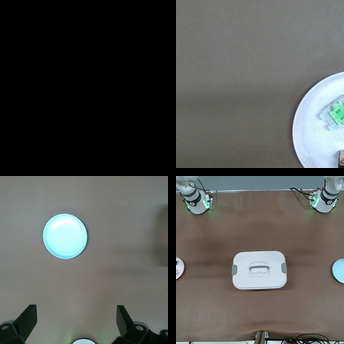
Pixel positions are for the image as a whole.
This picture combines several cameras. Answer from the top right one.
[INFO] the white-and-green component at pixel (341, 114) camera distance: 0.47 m.
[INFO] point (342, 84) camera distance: 0.49 m.
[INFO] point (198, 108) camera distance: 0.53 m.
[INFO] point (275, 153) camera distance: 0.52 m.
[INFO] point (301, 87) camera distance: 0.51 m.
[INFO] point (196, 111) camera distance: 0.53 m.
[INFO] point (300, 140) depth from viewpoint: 0.50 m.
